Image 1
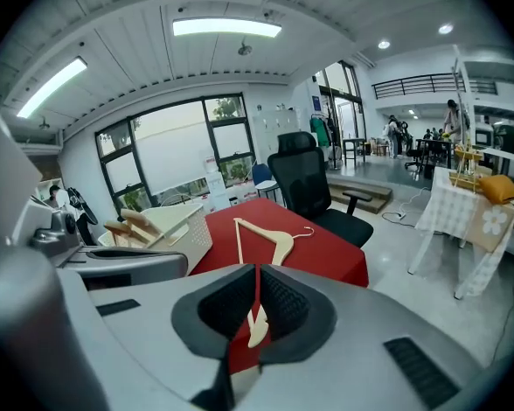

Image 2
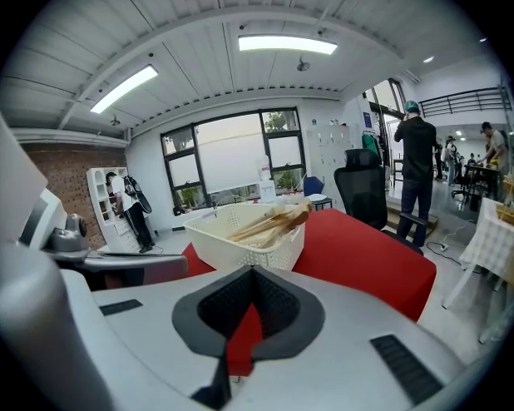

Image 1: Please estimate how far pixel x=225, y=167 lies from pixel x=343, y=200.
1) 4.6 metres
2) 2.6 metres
2) 2.6 metres
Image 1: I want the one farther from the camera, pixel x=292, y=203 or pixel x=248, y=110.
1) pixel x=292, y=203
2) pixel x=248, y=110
2) pixel x=248, y=110
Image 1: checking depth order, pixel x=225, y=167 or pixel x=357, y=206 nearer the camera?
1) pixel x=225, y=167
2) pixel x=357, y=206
2) pixel x=357, y=206
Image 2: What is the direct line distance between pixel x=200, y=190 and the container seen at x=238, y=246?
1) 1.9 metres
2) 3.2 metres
2) 3.2 metres
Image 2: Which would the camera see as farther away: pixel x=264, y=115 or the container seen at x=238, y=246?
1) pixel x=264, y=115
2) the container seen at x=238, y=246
1) pixel x=264, y=115
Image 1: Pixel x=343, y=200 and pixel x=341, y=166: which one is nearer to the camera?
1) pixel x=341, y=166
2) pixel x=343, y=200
2) pixel x=343, y=200
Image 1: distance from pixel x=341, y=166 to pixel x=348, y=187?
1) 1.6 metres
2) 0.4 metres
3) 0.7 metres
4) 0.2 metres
1) 1.6 metres
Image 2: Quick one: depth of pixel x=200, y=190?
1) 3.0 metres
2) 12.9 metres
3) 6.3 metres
1) 3.0 metres
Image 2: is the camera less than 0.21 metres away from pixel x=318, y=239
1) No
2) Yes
1) No
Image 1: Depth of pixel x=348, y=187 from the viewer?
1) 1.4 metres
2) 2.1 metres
2) 2.1 metres
